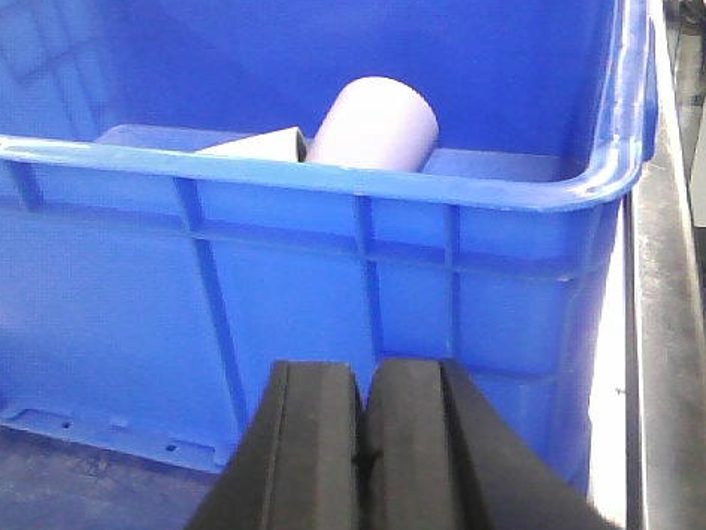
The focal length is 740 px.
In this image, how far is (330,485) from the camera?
8.5cm

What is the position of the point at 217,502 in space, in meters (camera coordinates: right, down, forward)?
(-0.015, 0.026, 0.083)

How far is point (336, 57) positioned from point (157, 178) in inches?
12.46

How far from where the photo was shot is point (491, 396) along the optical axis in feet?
0.890

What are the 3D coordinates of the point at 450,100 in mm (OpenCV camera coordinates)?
(71, -121, 535)

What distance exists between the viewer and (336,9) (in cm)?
51.7

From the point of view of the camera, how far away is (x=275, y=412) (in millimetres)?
100

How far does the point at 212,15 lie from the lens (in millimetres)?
548

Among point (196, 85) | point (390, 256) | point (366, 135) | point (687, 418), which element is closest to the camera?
point (390, 256)

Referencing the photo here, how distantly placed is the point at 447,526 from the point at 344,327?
19.1cm

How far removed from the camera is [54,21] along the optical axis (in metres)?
0.541

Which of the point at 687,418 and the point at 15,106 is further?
the point at 15,106

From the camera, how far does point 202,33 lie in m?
0.560

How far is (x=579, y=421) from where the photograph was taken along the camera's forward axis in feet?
0.944

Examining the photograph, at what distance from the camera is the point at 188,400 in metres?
0.324

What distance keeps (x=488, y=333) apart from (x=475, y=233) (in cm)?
4.1

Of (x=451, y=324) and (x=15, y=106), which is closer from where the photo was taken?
(x=451, y=324)

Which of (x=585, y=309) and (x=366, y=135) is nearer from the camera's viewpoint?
(x=585, y=309)

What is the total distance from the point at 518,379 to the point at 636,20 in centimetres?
17.4

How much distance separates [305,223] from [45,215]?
0.106 m

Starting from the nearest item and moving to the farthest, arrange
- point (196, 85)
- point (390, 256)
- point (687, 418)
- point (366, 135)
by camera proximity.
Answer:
point (390, 256)
point (687, 418)
point (366, 135)
point (196, 85)

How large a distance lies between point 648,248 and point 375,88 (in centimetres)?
19.3

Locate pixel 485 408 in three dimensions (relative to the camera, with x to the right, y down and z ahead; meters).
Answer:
(0.018, 0.019, 0.101)
